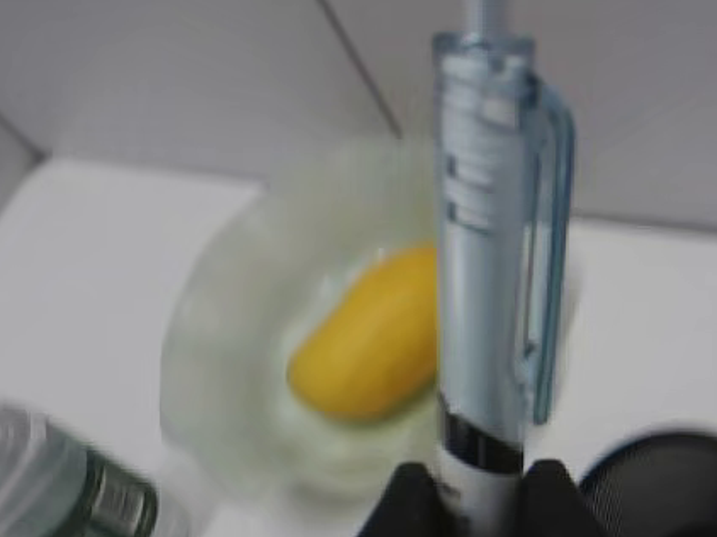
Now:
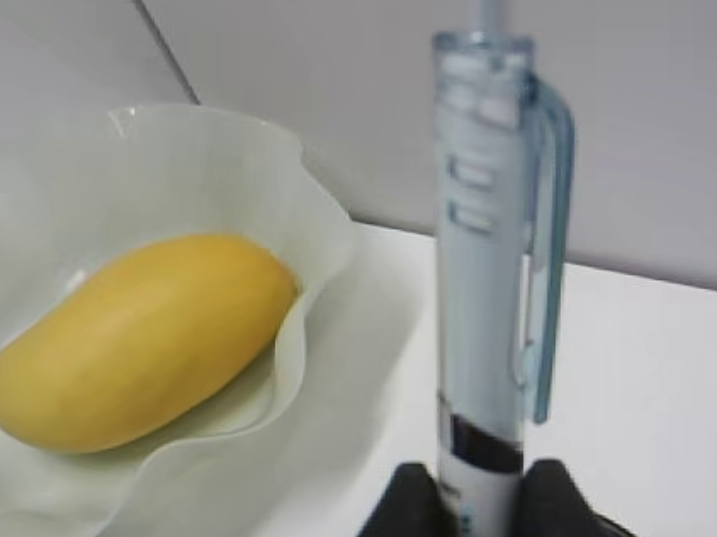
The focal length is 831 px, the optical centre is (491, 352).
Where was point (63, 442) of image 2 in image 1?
[348, 411]
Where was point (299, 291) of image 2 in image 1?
hidden
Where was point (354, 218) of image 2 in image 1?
hidden
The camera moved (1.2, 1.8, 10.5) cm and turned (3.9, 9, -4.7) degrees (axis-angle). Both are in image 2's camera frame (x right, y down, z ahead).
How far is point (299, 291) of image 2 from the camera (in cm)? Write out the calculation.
Match in image 1: hidden, so can't triangulate
Estimated depth ~ 34.9 cm
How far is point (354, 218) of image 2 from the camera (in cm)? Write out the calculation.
Match in image 1: hidden, so can't triangulate
Estimated depth ~ 41.5 cm
